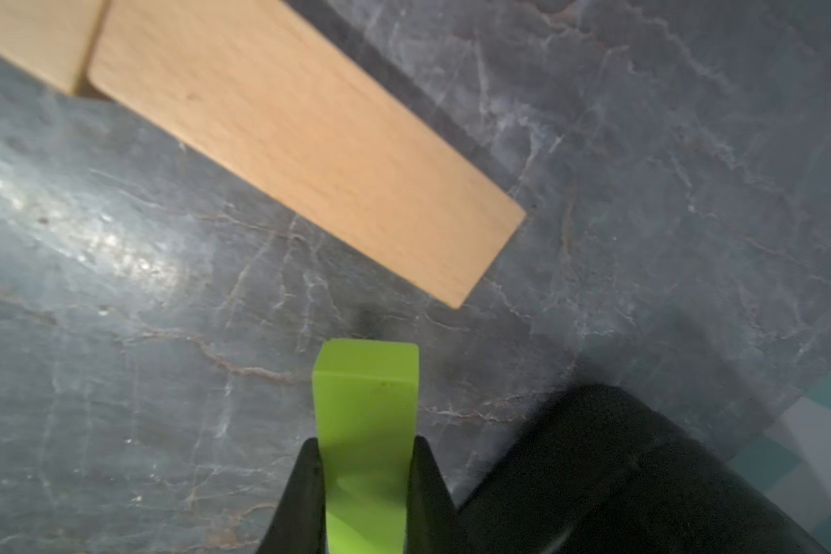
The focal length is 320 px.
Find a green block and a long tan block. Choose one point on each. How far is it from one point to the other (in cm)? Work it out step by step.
Green block: pixel (367, 372), depth ≈ 7.7 cm
Long tan block: pixel (228, 71), depth ≈ 6.2 cm
Gap across the image ≈ 6.3 cm
Depth gap = 7.7 − 6.2 = 1.5 cm
Distance = √(gap across the image² + depth gap²) = √(6.3² + 1.5²) = 6.5 cm
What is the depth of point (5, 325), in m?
0.083
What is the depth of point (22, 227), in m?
0.076
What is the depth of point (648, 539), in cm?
8.5
